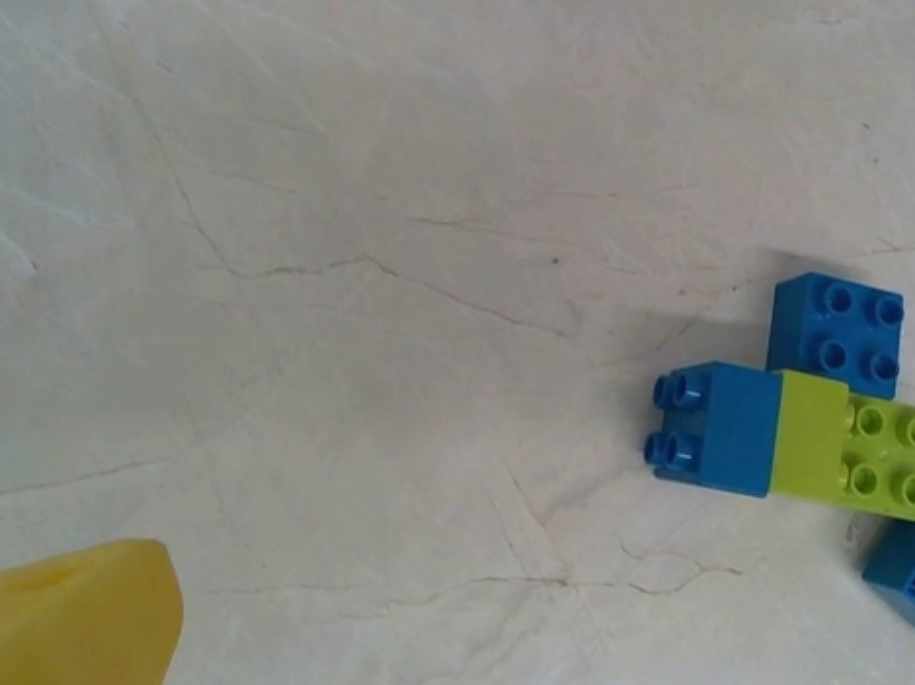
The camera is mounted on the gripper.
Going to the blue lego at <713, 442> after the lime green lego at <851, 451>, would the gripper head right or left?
left
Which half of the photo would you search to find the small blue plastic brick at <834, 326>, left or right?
right
